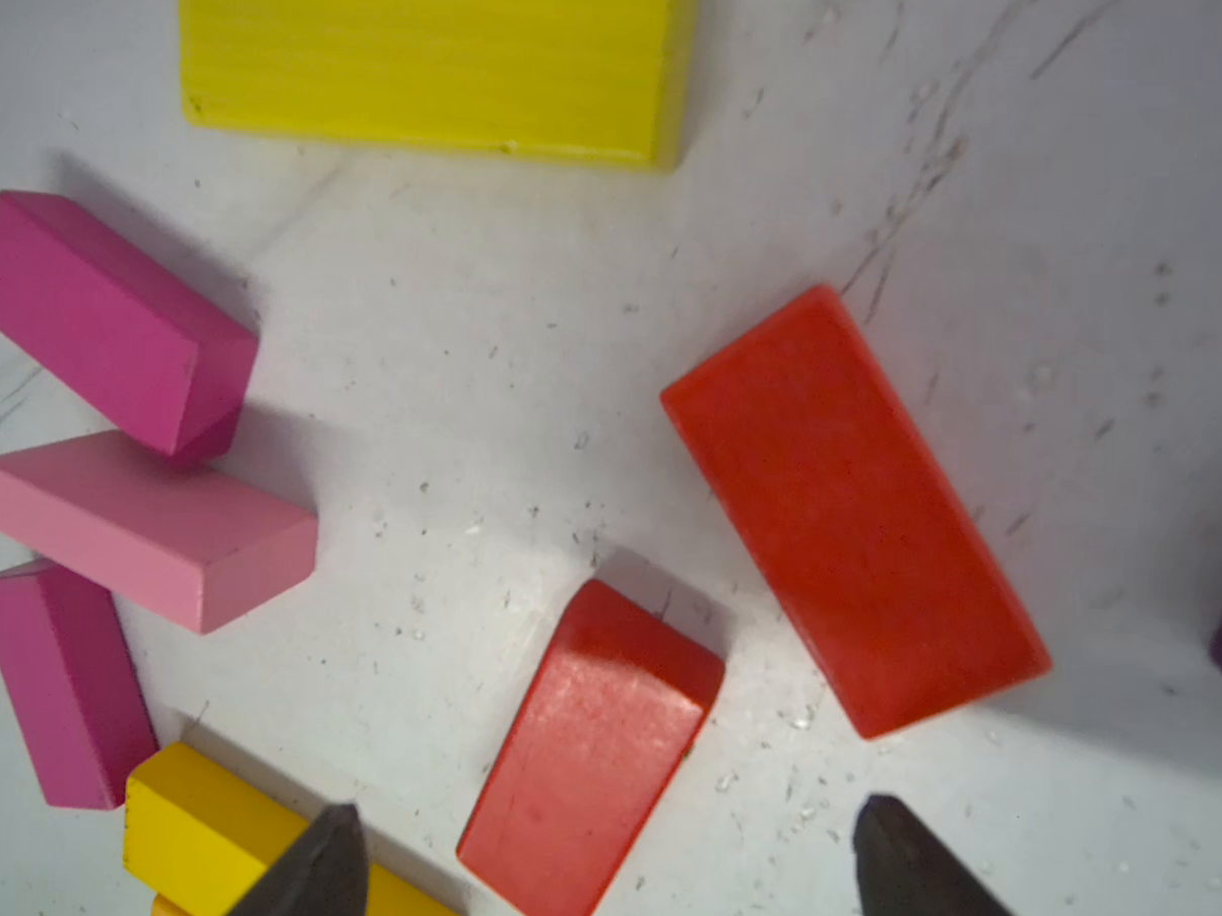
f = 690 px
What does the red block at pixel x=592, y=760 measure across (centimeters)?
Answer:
2.8 cm
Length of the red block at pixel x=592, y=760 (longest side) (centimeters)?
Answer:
6.2 cm
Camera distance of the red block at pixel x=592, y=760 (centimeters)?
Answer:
12.1 cm
